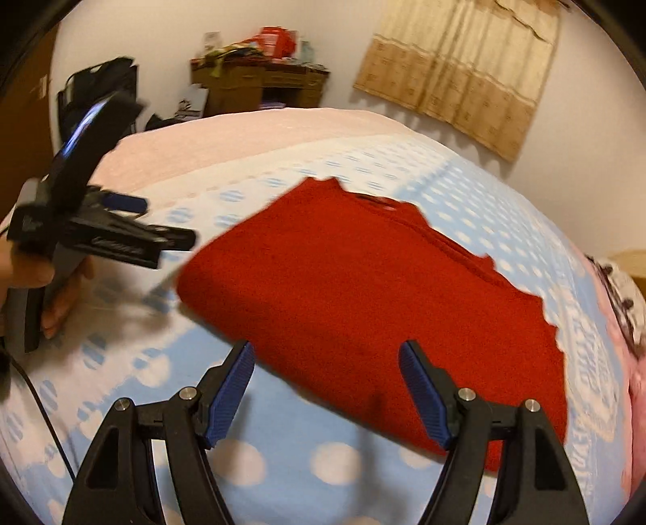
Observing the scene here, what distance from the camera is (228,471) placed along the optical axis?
0.316 feet

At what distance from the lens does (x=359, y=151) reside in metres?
0.500

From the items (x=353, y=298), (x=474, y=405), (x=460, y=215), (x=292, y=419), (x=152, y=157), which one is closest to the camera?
(x=474, y=405)

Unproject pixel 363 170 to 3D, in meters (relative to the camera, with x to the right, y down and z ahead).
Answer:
(0.068, -0.197, 0.421)

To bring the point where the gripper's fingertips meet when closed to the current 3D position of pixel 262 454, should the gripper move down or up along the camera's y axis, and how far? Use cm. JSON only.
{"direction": "down", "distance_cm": 6.0}

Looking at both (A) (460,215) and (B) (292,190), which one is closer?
(B) (292,190)

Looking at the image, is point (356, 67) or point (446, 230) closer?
point (446, 230)

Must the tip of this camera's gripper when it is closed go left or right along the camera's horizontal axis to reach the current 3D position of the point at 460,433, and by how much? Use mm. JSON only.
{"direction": "right", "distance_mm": 37}

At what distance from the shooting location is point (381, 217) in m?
0.279

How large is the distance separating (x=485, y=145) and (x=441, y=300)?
1913 mm

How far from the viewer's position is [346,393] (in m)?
0.134

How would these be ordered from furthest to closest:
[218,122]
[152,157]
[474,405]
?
[218,122] > [152,157] > [474,405]

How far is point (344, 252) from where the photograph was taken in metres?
0.211

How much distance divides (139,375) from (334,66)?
8.416 ft

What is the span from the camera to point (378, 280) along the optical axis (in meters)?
0.200

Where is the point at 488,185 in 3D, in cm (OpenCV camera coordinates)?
(55.6, -32.0, 67.8)

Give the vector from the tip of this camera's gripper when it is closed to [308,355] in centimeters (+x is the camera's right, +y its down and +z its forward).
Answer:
(-1.1, 0.8, 1.2)

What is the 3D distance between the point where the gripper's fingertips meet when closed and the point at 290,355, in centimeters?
2.7

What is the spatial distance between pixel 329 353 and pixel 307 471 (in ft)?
0.238

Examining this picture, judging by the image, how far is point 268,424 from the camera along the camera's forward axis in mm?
122

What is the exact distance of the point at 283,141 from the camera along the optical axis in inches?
17.43

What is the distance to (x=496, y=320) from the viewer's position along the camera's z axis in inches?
8.41

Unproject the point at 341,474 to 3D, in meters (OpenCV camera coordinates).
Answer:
(0.009, 0.111, 0.109)

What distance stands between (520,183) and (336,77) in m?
1.837

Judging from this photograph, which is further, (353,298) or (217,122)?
(217,122)

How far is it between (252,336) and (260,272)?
0.148ft

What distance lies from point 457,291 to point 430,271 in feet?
0.116
